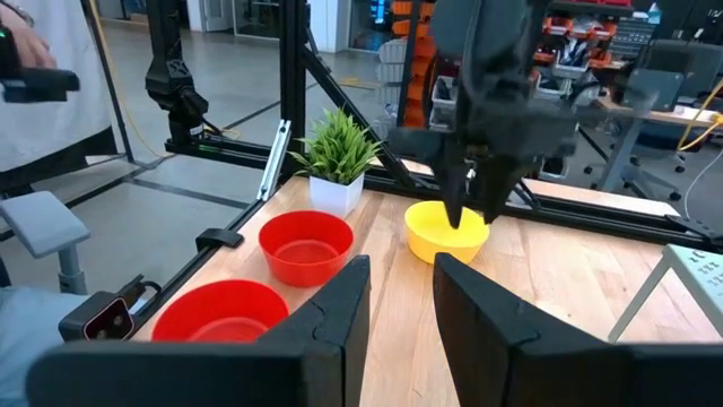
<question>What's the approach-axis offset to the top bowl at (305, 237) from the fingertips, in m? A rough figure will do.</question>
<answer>0.37 m</answer>
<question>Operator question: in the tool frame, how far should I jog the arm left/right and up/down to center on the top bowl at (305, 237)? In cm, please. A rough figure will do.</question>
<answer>left by 9 cm, then down by 17 cm</answer>
